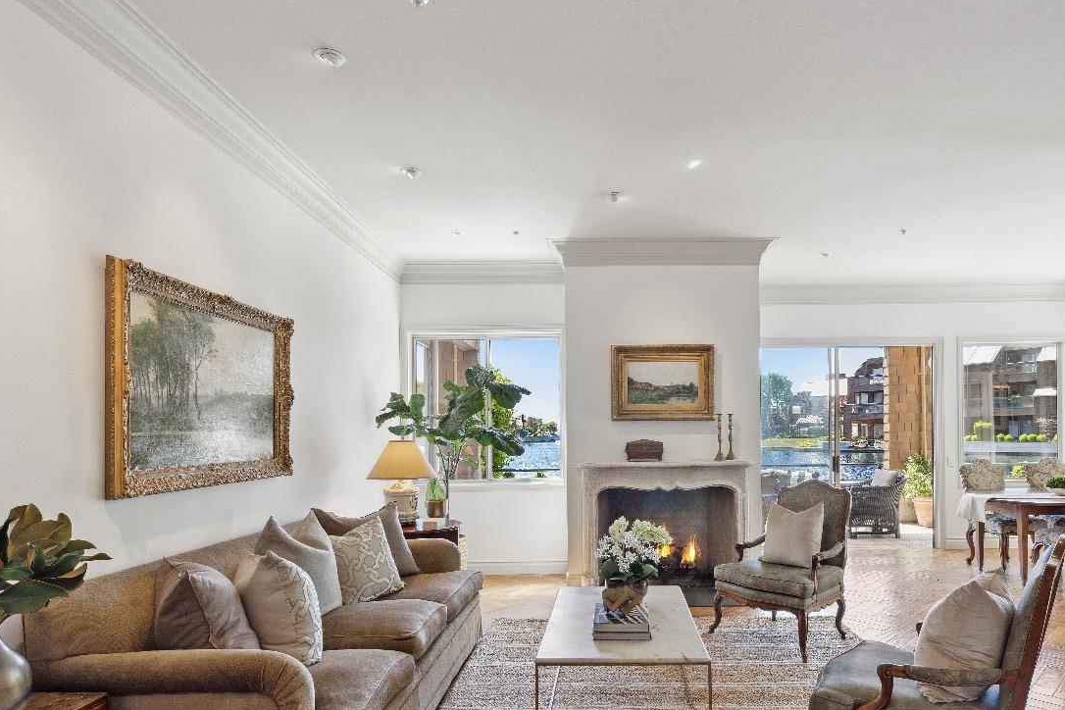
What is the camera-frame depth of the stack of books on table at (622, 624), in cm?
313.1
